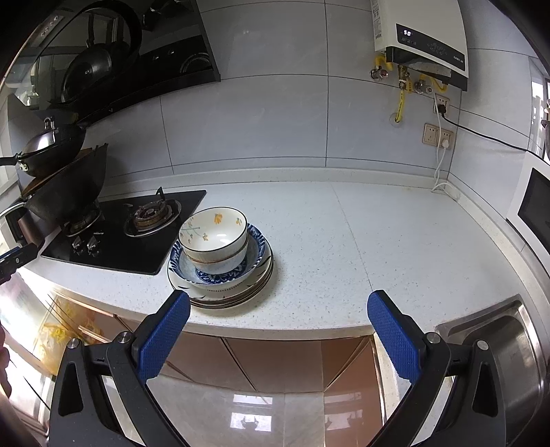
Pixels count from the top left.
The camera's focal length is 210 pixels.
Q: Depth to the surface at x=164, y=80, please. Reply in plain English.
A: From where the picture was taken, the surface at x=164, y=80 is about 47.0 centimeters away.
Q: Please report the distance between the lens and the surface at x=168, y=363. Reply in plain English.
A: Measured from the camera, the surface at x=168, y=363 is 58.4 centimeters away.
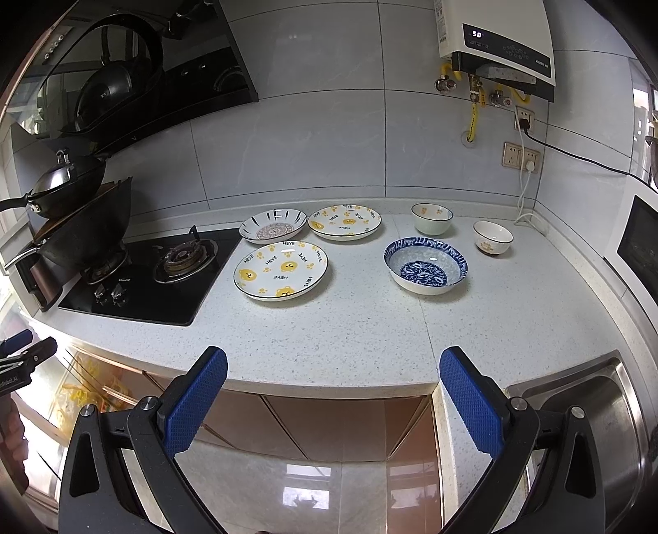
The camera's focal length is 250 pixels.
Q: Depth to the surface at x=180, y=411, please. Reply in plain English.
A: From where the picture was taken, the surface at x=180, y=411 is about 6.5 centimeters away.
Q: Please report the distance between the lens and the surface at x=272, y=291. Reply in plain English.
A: Measured from the camera, the surface at x=272, y=291 is 48.4 centimeters away.
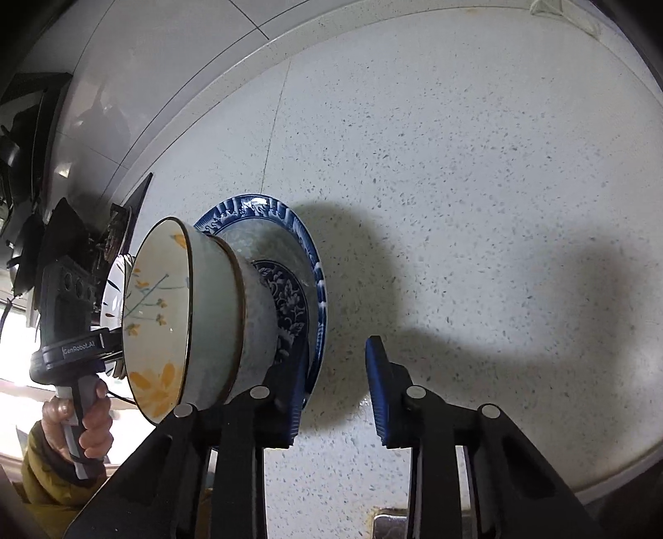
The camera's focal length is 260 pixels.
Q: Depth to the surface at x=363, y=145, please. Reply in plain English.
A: From where the picture was taken, the surface at x=363, y=145 is about 20.5 centimeters away.
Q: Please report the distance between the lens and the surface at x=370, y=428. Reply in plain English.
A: Measured from the camera, the surface at x=370, y=428 is 14.4 centimeters away.
